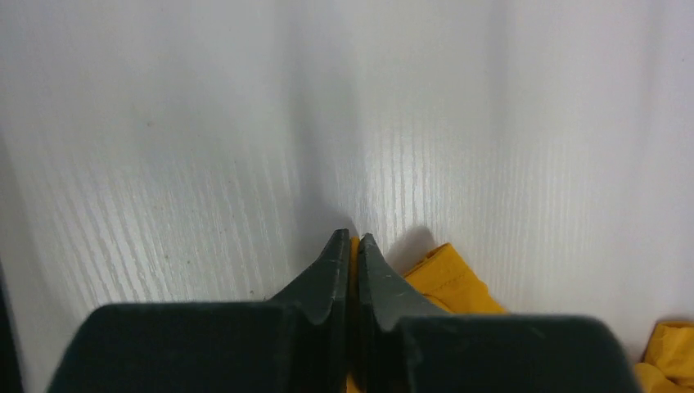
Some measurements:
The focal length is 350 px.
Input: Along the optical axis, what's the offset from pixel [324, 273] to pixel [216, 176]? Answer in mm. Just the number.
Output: 37
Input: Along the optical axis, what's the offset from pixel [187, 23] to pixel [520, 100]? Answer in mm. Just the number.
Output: 41
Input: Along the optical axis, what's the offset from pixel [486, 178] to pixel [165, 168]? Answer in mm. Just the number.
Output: -37
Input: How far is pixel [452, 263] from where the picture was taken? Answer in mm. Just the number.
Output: 157
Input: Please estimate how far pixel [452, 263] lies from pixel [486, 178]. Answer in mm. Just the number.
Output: 44
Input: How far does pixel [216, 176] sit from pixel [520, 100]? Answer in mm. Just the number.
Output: 137
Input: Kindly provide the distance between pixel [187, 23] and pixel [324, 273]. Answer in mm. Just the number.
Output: 98
